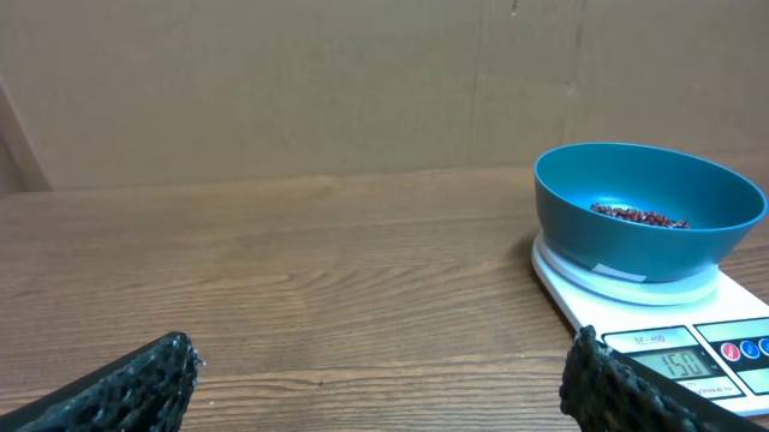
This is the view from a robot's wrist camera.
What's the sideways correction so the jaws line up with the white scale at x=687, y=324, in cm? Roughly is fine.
23 cm right
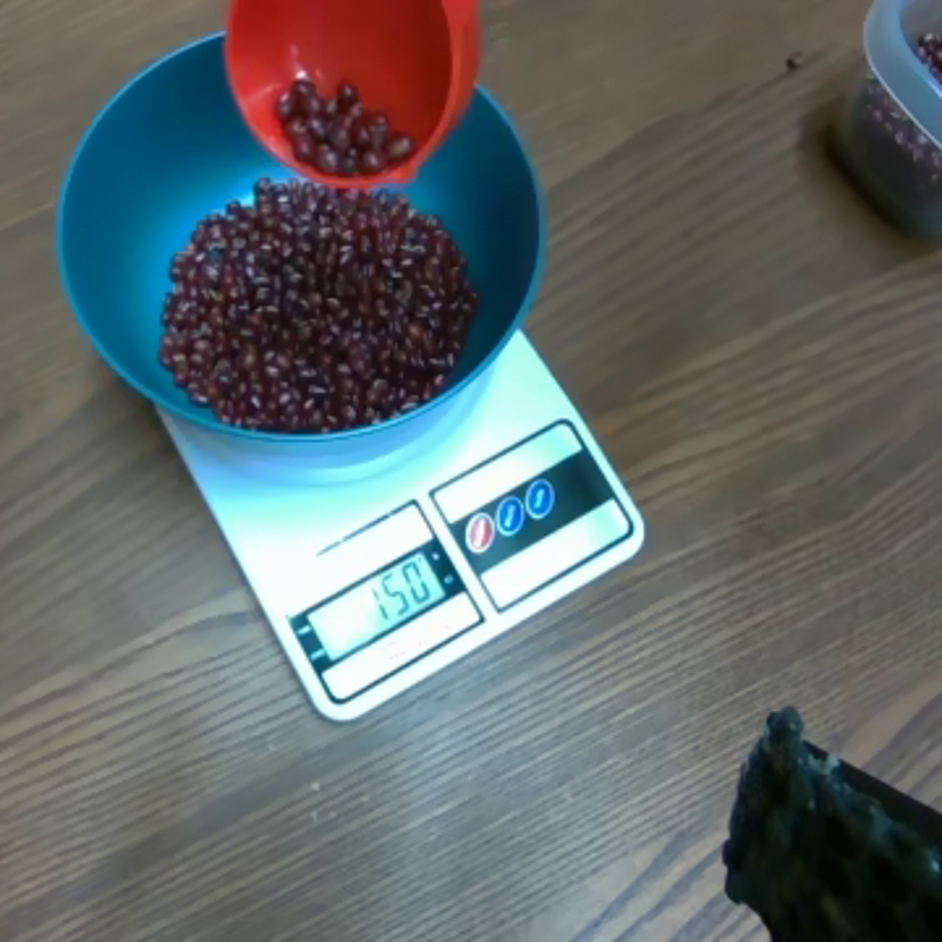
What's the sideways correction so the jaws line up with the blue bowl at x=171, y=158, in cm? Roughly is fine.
7 cm left
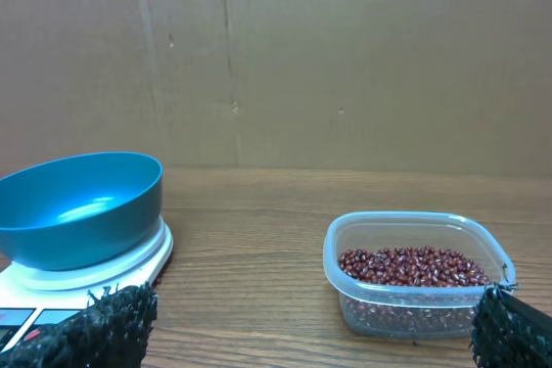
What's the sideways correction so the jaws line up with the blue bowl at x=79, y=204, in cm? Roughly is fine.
30 cm left
